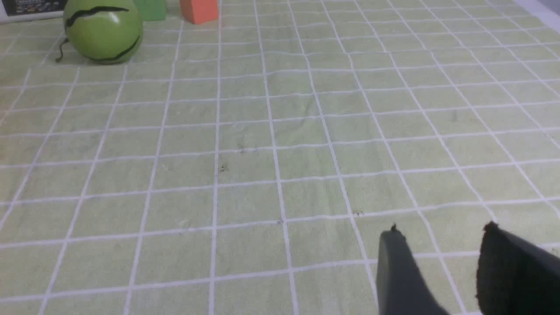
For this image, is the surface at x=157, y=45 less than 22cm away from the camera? nope
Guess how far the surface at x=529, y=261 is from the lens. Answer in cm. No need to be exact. about 9cm
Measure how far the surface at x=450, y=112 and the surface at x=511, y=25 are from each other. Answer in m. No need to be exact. about 0.24m
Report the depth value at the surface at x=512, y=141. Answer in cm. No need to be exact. about 35cm
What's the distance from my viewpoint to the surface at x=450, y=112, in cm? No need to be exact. about 38cm
